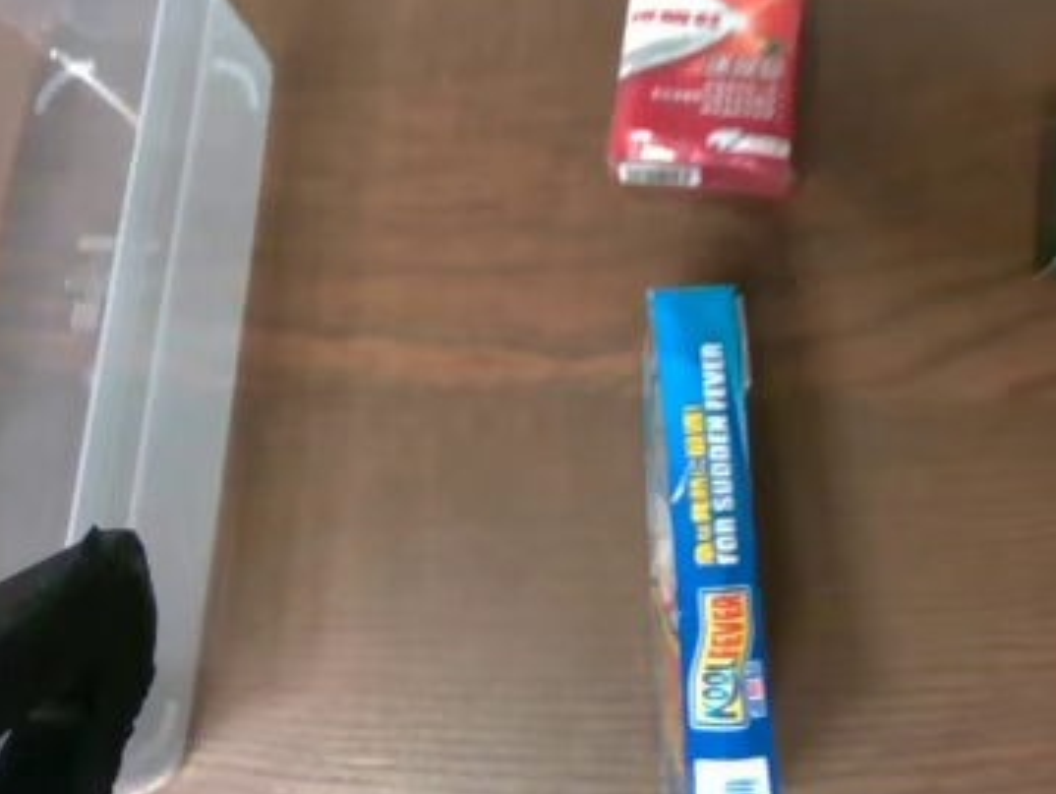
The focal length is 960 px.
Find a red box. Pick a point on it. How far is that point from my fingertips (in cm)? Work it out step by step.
Where the fingertips would meet: pixel (620, 616), depth ≈ 9.5 cm
Red box: pixel (712, 19), depth ≈ 37.3 cm
Forward = object depth − fingertip depth = 37.3 − 9.5 = 27.8 cm
Right of the fingertips ≈ 3.5 cm
Down from the fingertips ≈ -13.1 cm
Straight-line distance = √(forward² + right² + down²) = √(27.8² + 3.5² + (-13.1)²) = 30.9 cm
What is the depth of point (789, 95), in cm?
36.0
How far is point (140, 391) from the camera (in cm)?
30.3
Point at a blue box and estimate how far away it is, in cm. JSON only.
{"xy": [700, 500], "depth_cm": 25.3}
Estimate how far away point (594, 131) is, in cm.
40.0
